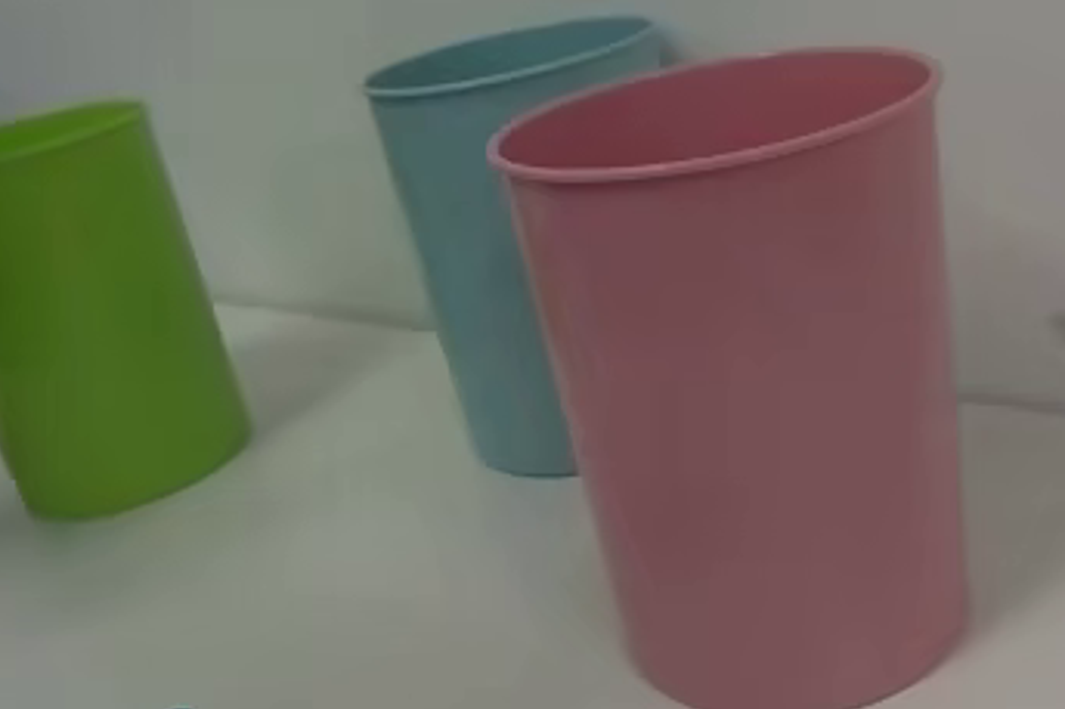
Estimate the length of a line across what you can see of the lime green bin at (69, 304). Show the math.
Real size: about 26.0 cm
Edge pixels: (5, 123), (135, 504)
Size in the image = sqrt((135 - 5)^2 + (504 - 123)^2) = 403 px
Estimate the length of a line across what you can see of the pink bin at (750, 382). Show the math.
Real size: about 13.4 cm
Edge pixels: (561, 400), (947, 376)
Size in the image = sqrt((947 - 561)^2 + (400 - 376)^2) = 387 px
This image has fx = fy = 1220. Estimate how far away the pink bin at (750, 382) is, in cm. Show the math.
Distance from the camera = focal length * real size / size in the image = 1220 * 13.4 / 387 = 42.2 cm
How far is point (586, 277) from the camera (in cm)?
38.9
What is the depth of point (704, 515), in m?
0.420
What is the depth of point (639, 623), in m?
0.475
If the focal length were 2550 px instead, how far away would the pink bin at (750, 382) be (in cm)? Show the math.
Distance from the camera = focal length * real size / size in the image = 2550 * 13.4 / 387 = 88.3 cm
